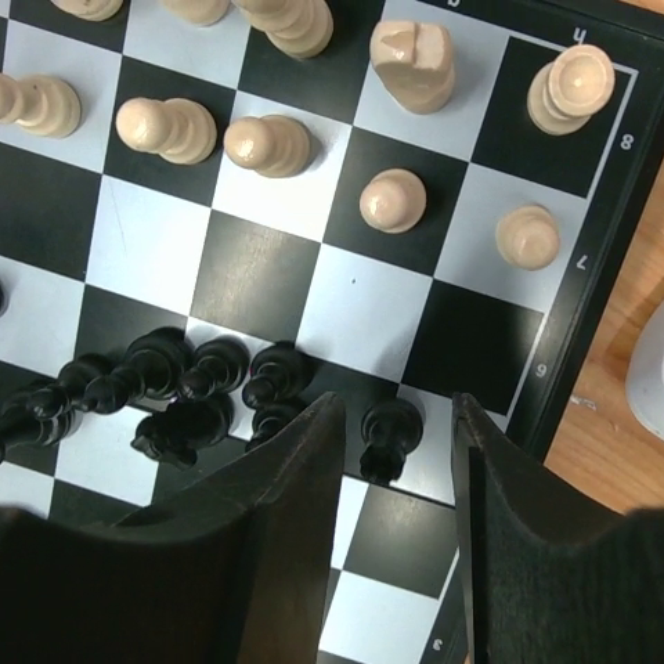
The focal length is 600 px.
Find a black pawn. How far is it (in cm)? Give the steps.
Location: (390, 422)
Edges: (390, 482), (393, 399)
Apparent span = sqrt((393 - 390)^2 + (482 - 399)^2) = 83 px
Real span: about 2.2 cm
Distance from the camera = focal length * real span / apparent span = 600 * 2.2 / 83 = 15.9 cm
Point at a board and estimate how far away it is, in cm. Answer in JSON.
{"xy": [130, 245], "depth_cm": 16.5}
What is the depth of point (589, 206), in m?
0.153
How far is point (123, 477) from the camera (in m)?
0.183
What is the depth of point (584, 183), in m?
0.152
